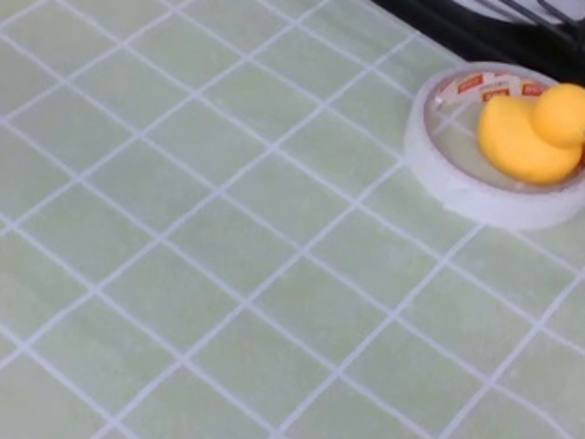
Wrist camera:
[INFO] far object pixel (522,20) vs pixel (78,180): pixel (522,20)
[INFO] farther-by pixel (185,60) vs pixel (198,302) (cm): 8.9
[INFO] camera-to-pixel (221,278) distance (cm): 46.1
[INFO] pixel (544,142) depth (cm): 52.1
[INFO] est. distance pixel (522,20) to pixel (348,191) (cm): 14.0
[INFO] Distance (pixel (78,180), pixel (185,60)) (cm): 9.5
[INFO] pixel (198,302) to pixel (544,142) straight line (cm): 18.3
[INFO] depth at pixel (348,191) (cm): 50.8
